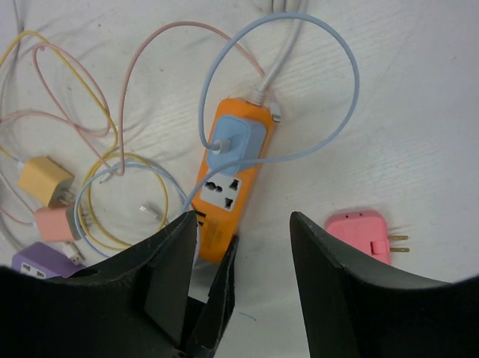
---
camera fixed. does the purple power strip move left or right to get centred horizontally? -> right
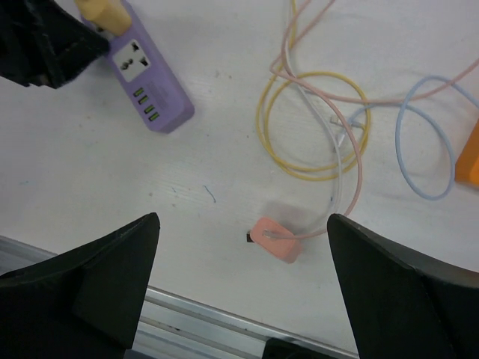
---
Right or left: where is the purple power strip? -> left
